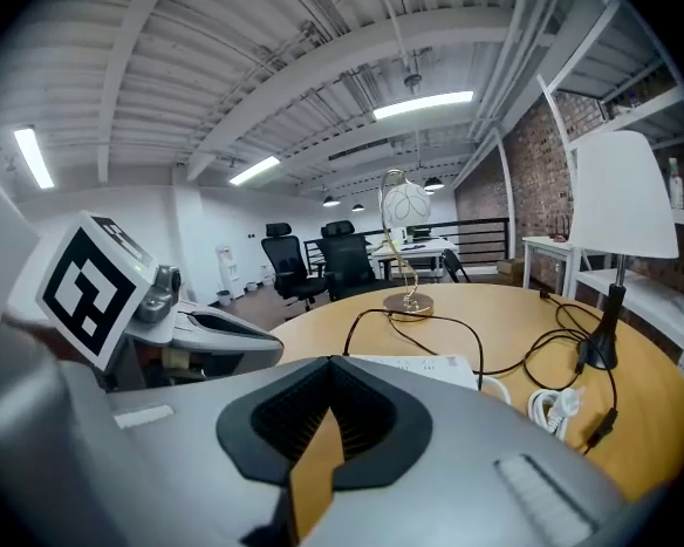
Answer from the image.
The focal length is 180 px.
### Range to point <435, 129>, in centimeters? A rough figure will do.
278 cm

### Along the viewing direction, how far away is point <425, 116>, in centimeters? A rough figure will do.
227 cm

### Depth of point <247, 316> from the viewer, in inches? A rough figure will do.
101 in

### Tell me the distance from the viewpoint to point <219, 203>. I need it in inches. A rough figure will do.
132 in

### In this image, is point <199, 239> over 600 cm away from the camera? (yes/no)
No

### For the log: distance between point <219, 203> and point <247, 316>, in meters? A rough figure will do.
2.75 m

